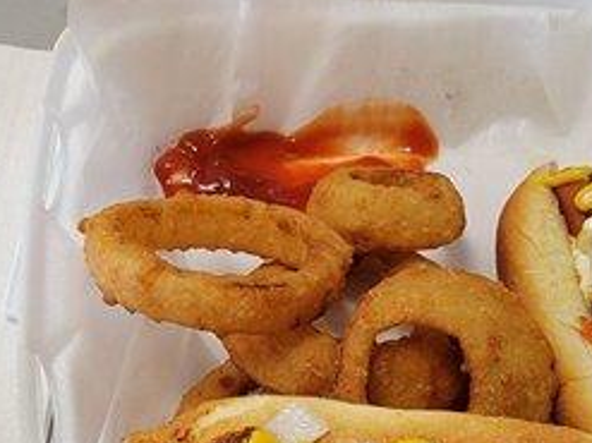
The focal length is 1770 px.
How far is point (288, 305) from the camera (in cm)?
52.2
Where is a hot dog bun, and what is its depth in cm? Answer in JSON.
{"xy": [463, 439], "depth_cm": 49.5}
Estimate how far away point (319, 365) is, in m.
0.529
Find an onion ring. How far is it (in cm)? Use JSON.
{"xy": [212, 293], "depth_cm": 51.4}
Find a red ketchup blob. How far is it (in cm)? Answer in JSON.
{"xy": [296, 152], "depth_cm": 60.9}
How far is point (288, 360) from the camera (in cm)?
52.7
